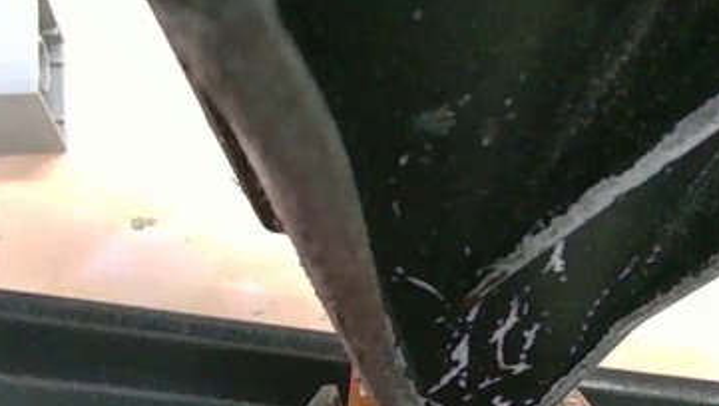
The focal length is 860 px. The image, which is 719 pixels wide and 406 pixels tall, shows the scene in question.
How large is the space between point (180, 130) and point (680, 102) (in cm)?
18.8

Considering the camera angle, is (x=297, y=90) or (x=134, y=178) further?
(x=134, y=178)

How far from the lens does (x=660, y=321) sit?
0.229m

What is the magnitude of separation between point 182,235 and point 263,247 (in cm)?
2.0

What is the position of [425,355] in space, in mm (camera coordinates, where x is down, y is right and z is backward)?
(14, 6, -77)

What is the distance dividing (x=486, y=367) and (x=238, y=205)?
153 mm

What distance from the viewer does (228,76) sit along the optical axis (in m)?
0.052

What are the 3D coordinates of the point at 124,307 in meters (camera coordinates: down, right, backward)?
(0.023, -0.051, -0.193)

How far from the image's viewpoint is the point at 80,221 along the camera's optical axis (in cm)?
22.1

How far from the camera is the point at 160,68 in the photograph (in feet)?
0.781

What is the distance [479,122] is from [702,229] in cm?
2.9

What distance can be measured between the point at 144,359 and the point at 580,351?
139 mm

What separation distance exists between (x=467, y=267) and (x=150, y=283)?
0.160 m

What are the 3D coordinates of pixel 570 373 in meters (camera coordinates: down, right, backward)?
(0.017, 0.022, -0.086)

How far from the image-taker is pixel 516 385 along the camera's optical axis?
8.4 centimetres

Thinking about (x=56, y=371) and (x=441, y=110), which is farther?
(x=56, y=371)

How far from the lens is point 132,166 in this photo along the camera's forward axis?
0.228m

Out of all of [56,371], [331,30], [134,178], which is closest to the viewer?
[331,30]

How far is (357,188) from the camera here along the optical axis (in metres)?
0.060

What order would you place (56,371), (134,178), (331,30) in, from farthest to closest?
1. (134,178)
2. (56,371)
3. (331,30)

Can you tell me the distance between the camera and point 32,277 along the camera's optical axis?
21.5 centimetres

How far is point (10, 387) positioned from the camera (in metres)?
0.206
